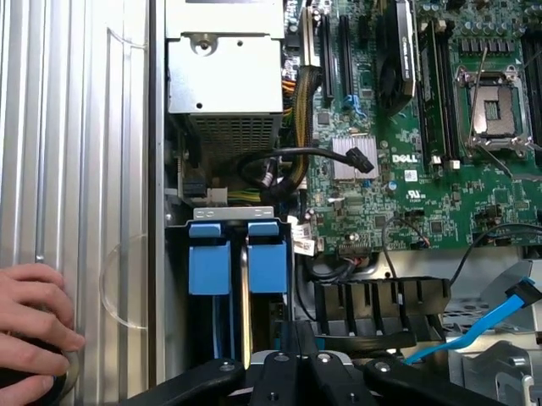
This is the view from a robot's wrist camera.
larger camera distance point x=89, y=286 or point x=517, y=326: point x=89, y=286
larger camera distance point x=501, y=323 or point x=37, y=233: point x=37, y=233
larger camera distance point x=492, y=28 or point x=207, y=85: point x=492, y=28
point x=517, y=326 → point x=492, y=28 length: 0.314 meters
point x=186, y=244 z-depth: 0.192 meters
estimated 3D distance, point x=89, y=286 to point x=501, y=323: 0.380 meters
